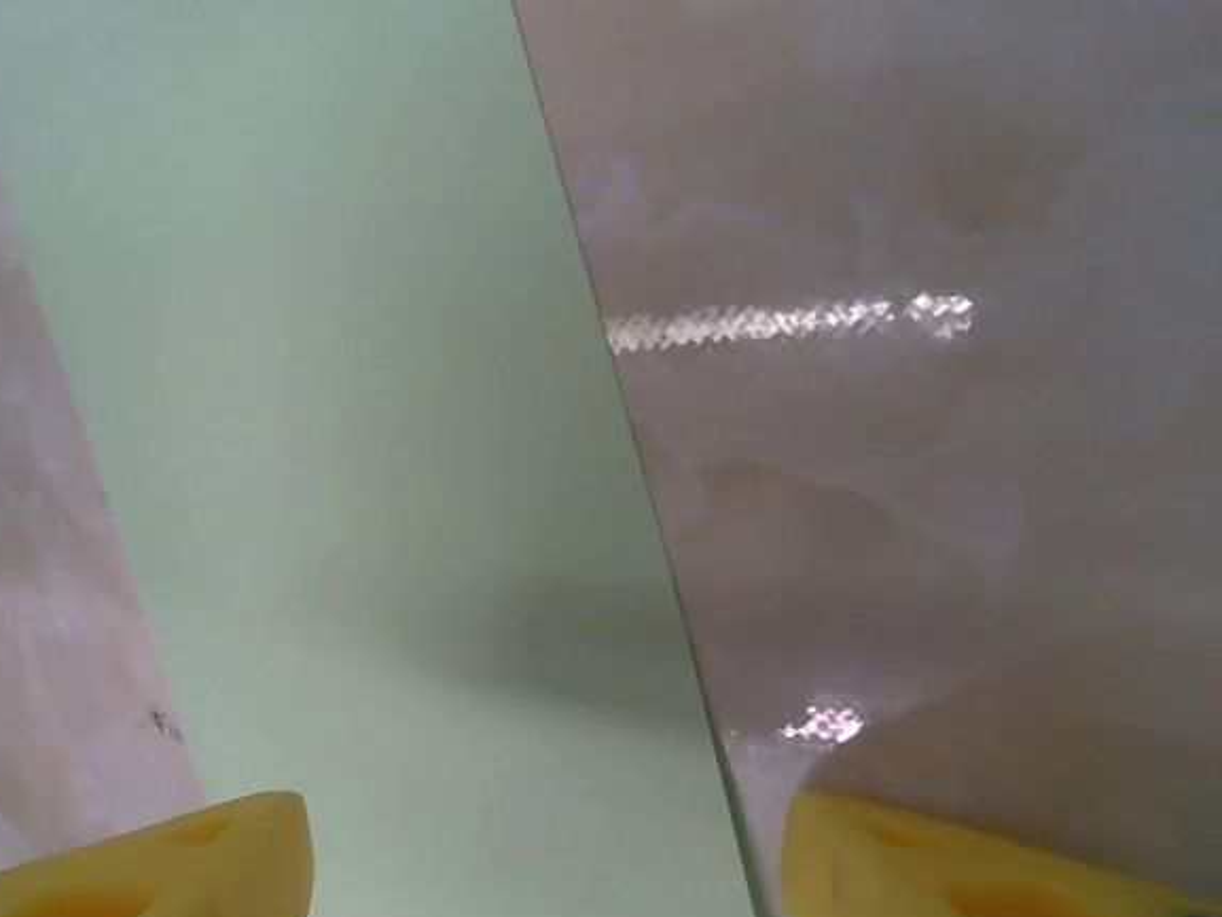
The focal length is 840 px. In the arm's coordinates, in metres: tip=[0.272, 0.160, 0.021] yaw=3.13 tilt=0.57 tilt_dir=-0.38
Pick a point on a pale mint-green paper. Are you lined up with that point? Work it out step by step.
Pale mint-green paper: pixel (306, 263)
Going straight down, the gripper lands at: (603, 776)
Error right in the picture ≈ -0.043 m
Error up in the picture ≈ 0.063 m
Picture right, in the arm's axes = (cos(yaw), sin(yaw)) = (cos(3.13), sin(3.13)) = (-1.000, 0.012)
Picture up, in the arm's axes = (-sin(yaw), cos(yaw)) = (-0.012, -1.000)
Move = error right × picture right + error up × picture up = -0.043 × (-1.000, 0.012) + 0.063 × (-0.012, -1.000) = (0.042, -0.064) m
Goal = tip + move = (0.272, 0.160) + (0.042, -0.064) = (0.314, 0.096) m
Length of the move = √(0.042² + (-0.064)²) = 0.077 m
Lined up (within 0.02 m)? 0.077 ≥ 0.02, so no
